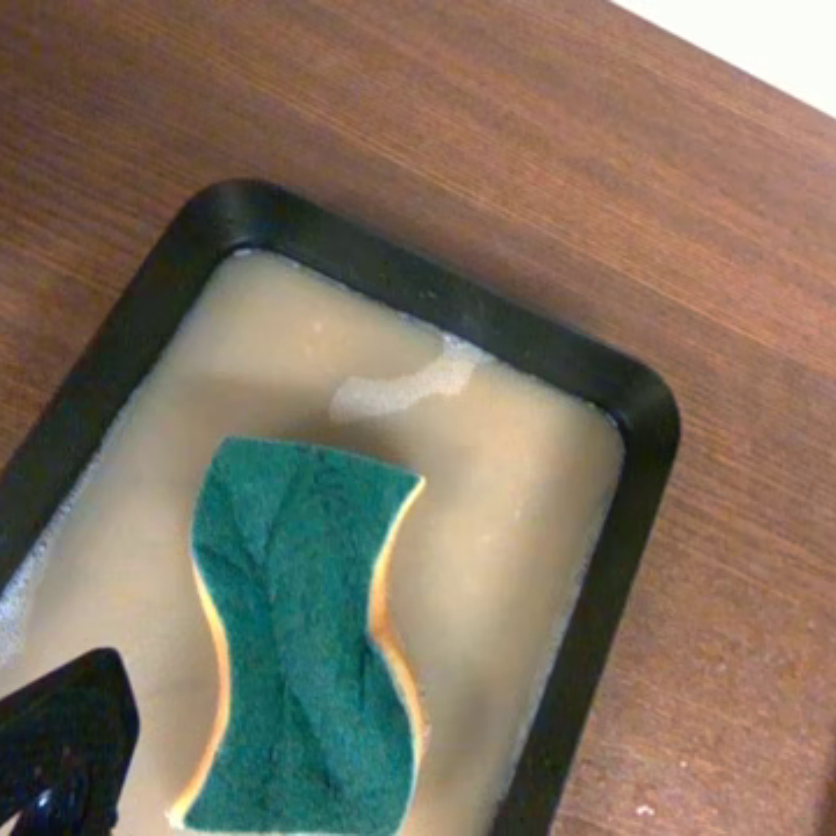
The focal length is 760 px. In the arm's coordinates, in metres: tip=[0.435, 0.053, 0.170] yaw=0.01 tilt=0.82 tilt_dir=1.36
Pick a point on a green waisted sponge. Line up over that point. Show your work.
Green waisted sponge: pixel (310, 765)
Going straight down, the gripper lands at: (397, 684)
Gap right in the image ≈ -0.024 m
Gap up in the image ≈ -0.023 m
Image right, in the arm's axes = (cos(yaw), sin(yaw)) = (cos(0.01), sin(0.01)) = (1.000, 0.010)
Image up, in the arm's axes = (-sin(yaw), cos(yaw)) = (-0.010, 1.000)
Move = gap right × image right + gap up × image up = -0.024 × (1.000, 0.010) + (-0.023) × (-0.010, 1.000) = (-0.024, -0.023) m
Target = tip + move = (0.435, 0.053) + (-0.024, -0.023) = (0.411, 0.030) m
Distance to move = √((-0.024)² + (-0.023)²) = 0.033 m
Lined up before moving (within 0.02 m)? 0.033 ≥ 0.02, so no
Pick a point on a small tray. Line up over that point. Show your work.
Small tray: pixel (242, 217)
Going straight down, the gripper lands at: (397, 684)
Gap right in the image ≈ -0.065 m
Gap up in the image ≈ 0.163 m
Image right, in the arm's axes = (cos(yaw), sin(yaw)) = (cos(0.01), sin(0.01)) = (1.000, 0.010)
Image up, in the arm's axes = (-sin(yaw), cos(yaw)) = (-0.010, 1.000)
Move = gap right × image right + gap up × image up = -0.065 × (1.000, 0.010) + 0.163 × (-0.010, 1.000) = (-0.067, 0.162) m
Target = tip + move = (0.435, 0.053) + (-0.067, 0.162) = (0.368, 0.215) m
Distance to move = √((-0.067)² + 0.162²) = 0.175 m
Lined up before moving (within 0.02 m)? 0.175 ≥ 0.02, so no
